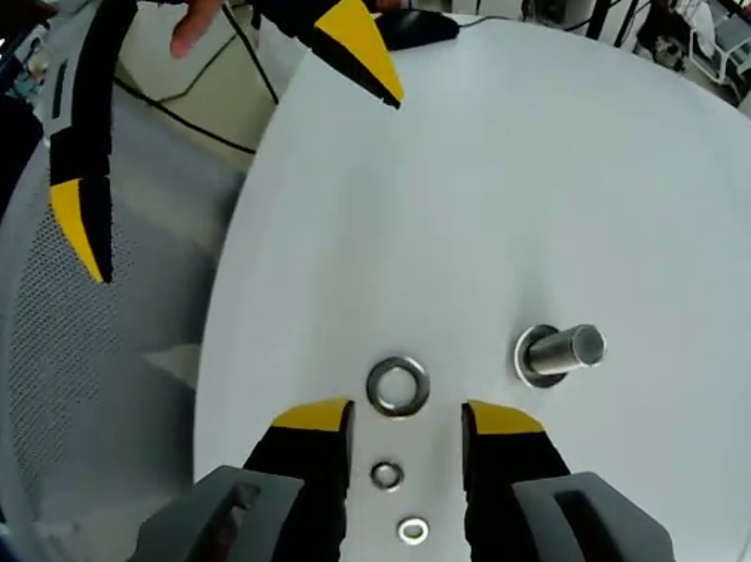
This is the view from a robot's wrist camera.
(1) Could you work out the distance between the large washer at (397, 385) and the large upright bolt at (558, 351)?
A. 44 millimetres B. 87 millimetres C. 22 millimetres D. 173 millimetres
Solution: B
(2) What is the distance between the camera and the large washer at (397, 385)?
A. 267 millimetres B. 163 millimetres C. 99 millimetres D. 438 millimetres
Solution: B
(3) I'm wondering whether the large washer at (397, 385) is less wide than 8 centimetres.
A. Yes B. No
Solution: A
